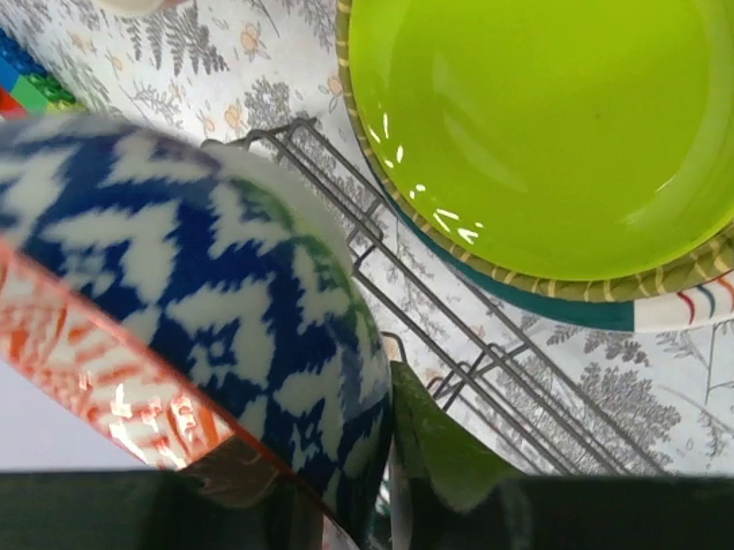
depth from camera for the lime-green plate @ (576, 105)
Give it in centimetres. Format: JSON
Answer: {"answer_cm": 20.6}
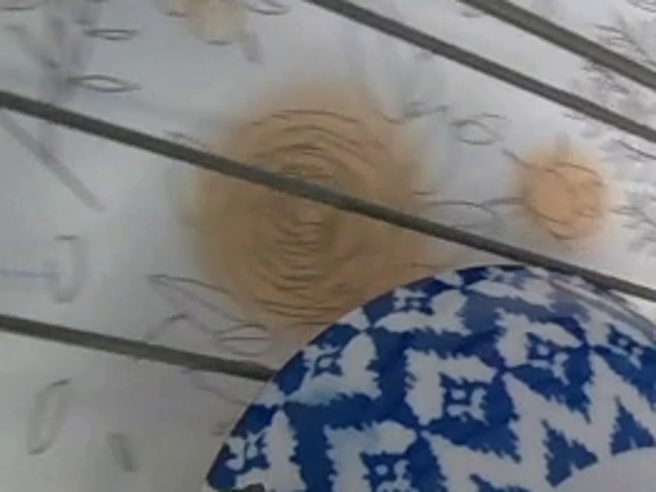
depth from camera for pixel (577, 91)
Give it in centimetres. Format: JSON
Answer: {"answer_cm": 22.9}
